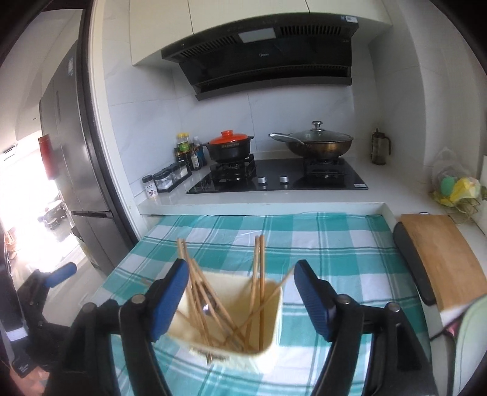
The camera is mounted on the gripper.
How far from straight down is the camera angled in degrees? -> 64°
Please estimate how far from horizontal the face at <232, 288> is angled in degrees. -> 76°
